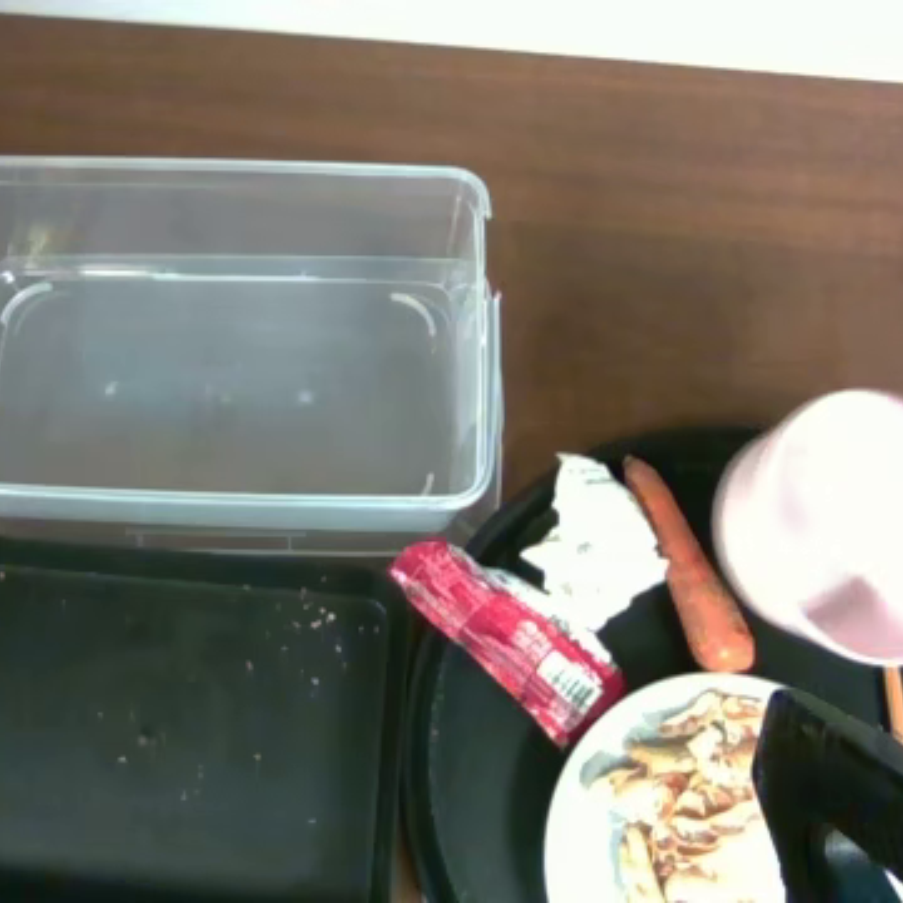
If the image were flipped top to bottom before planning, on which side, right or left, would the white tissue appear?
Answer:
Right.
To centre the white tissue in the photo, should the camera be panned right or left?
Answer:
Right.
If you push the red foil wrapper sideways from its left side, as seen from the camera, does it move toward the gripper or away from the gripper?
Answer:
Away from the gripper.
